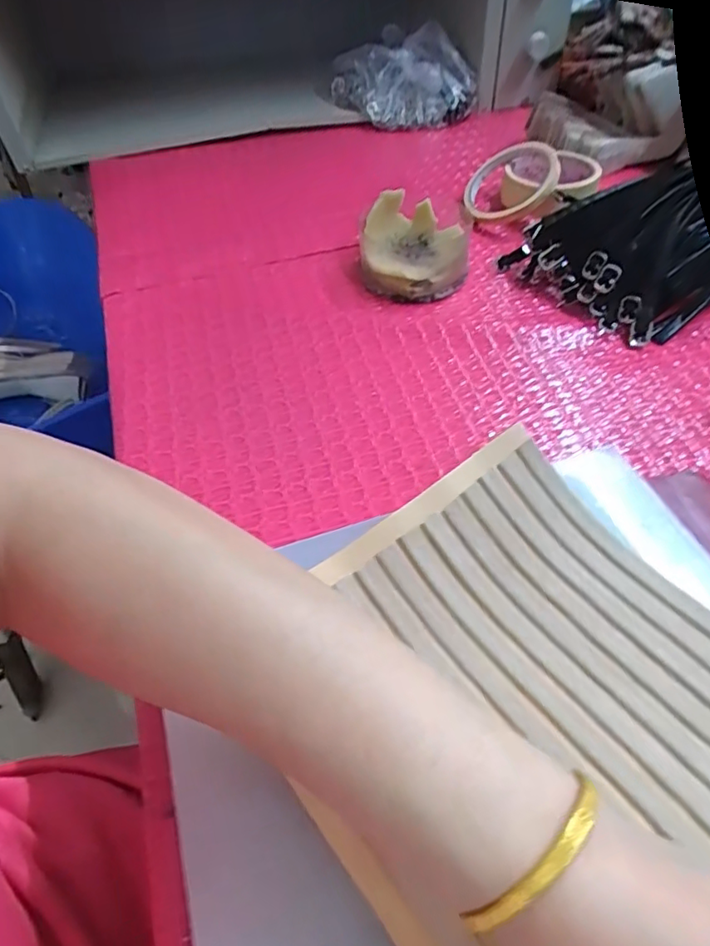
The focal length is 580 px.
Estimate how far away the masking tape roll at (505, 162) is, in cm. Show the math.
Edges: (467, 213), (555, 151)
True span ≈ 10.3 cm
Span in pixels = √((555 − 467)² + (213 − 151)²) = 108 px
Depth = focal length × true span / span in pixels = 580 × 10.3 / 108 = 55.3 cm
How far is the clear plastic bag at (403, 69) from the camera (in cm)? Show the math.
Edges: (331, 75), (476, 75)
True span ≈ 17.9 cm
Span in pixels = 476 − 331 = 145 px
Depth = focal length × true span / span in pixels = 580 × 17.9 / 145 = 71.6 cm
